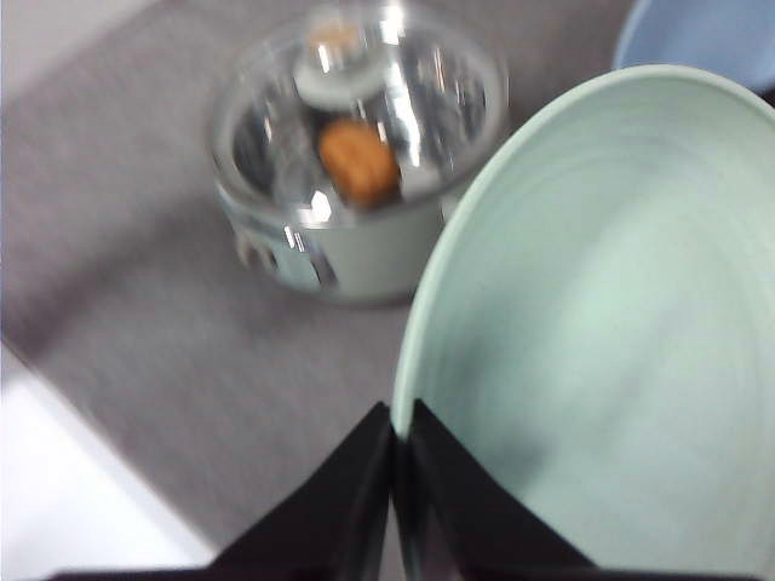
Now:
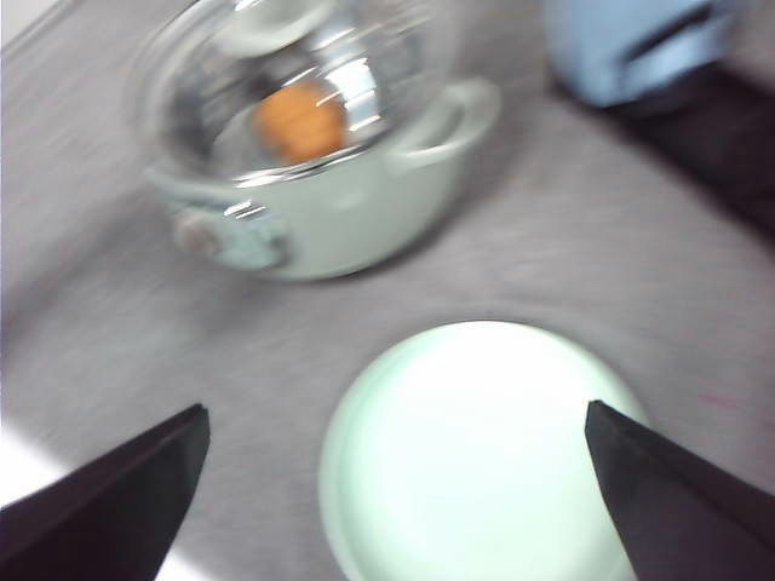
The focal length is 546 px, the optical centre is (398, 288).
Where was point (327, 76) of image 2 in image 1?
[387, 115]
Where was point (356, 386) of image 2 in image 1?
hidden
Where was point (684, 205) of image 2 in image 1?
hidden
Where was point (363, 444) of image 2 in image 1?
hidden
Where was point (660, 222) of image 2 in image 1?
hidden
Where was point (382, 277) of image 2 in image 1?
hidden
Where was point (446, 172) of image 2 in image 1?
hidden
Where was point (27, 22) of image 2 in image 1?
[110, 9]
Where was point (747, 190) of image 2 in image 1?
out of view
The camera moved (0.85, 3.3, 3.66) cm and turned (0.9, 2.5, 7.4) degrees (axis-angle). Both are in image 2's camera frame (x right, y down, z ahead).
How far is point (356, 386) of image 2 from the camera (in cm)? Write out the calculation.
Match in image 1: hidden, so can't triangulate
Depth by eye ≈ 38.5 cm
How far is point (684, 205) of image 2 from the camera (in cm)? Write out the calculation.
Match in image 1: hidden, so can't triangulate
Depth by eye ≈ 44.5 cm
